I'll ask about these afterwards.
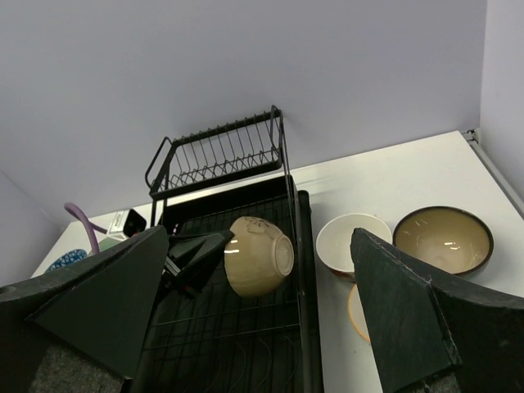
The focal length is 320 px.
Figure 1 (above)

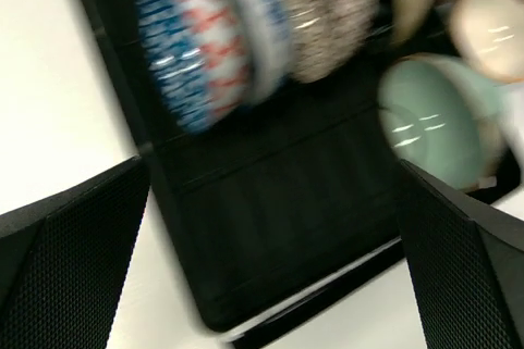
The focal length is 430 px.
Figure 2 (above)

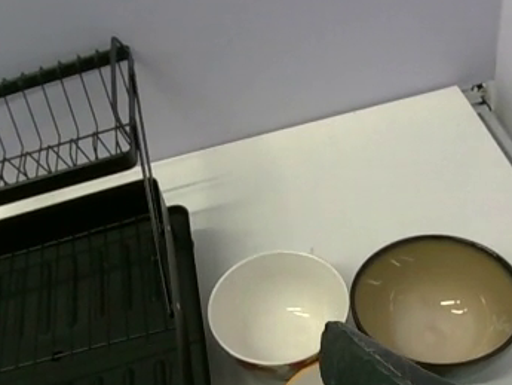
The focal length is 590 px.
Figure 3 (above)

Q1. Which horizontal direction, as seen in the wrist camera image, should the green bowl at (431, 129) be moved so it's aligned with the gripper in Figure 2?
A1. Left.

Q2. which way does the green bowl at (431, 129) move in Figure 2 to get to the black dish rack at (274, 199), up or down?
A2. Down.

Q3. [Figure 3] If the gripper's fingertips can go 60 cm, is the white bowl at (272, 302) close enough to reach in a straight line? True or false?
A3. True.

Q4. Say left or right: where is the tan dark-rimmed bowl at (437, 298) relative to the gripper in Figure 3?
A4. Right.

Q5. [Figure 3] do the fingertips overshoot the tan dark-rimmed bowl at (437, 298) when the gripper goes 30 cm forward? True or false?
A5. True.

